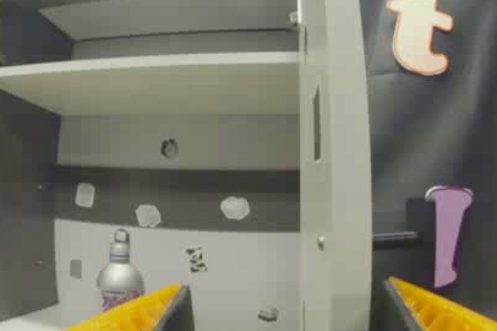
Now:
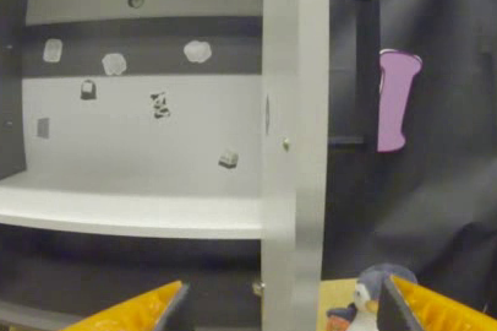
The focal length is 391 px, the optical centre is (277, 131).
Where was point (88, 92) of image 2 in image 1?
[122, 241]
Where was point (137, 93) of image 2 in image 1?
[173, 247]
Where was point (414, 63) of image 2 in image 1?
[465, 196]
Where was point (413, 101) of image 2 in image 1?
[464, 236]
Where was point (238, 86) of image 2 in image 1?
[277, 243]
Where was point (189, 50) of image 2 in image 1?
[226, 207]
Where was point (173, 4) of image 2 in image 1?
[208, 156]
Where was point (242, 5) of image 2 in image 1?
[280, 158]
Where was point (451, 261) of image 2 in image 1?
out of view
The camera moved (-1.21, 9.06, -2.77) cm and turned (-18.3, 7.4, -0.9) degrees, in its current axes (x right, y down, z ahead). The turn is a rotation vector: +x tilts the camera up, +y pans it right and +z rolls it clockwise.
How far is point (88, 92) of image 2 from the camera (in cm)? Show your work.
In image 1: (122, 241)
Lens distortion: too large to triangulate
Depth ≈ 64.2 cm
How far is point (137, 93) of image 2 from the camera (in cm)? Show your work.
In image 1: (173, 247)
Lens distortion: too large to triangulate
Depth ≈ 65.4 cm
